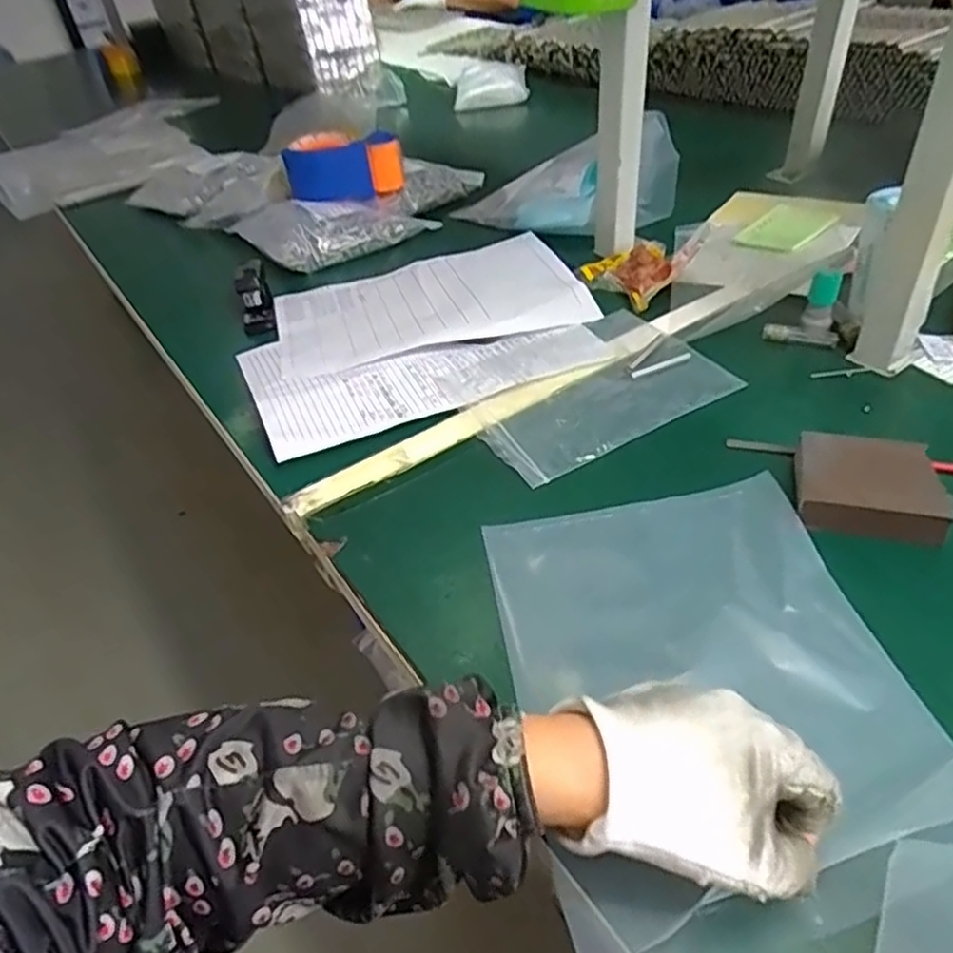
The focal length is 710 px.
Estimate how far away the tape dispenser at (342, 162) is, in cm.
86.1
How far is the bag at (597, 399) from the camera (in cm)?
57.2
